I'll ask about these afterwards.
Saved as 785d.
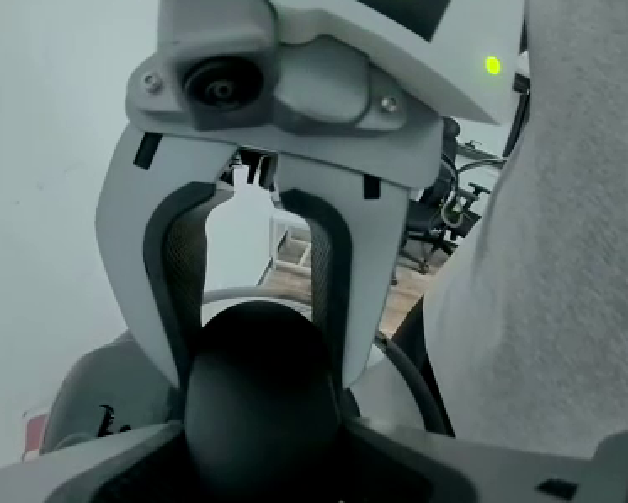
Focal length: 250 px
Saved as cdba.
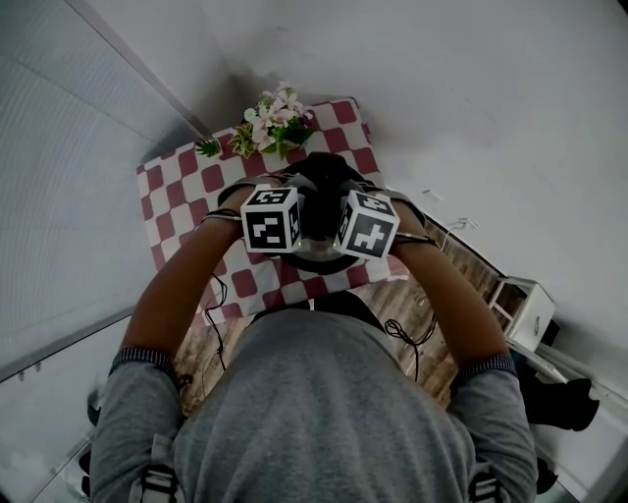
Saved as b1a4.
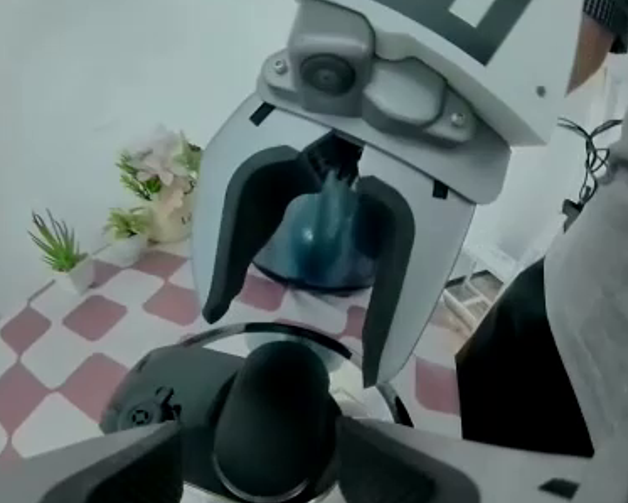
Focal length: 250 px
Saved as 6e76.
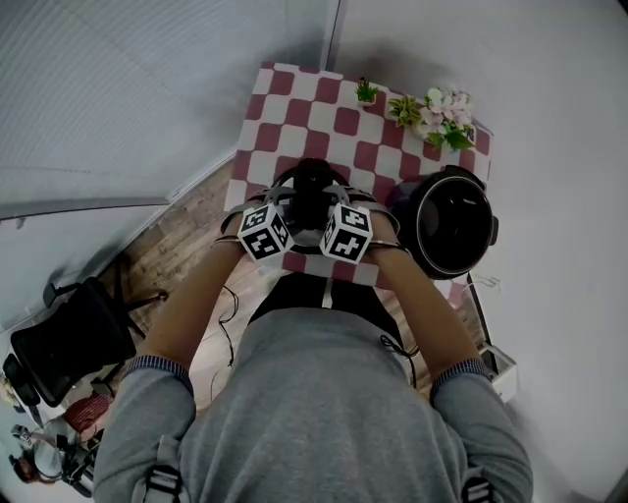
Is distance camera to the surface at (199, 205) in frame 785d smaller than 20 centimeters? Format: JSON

{"answer": true}

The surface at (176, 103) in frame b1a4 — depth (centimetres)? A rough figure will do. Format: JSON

{"answer_cm": 54}

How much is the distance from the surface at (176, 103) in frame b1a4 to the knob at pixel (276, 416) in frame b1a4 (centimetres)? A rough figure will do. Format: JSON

{"answer_cm": 70}

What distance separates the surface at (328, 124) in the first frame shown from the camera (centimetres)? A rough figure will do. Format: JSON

{"answer_cm": 9}

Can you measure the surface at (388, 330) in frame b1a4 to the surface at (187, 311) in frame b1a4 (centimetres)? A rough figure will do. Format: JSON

{"answer_cm": 25}

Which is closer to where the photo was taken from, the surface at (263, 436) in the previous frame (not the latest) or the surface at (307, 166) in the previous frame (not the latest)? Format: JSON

{"answer": "surface at (263, 436) in the previous frame (not the latest)"}

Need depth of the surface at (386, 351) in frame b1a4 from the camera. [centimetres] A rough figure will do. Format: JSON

{"answer_cm": 12}

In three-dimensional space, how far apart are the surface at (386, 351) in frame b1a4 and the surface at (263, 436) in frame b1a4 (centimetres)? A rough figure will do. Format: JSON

{"answer_cm": 7}

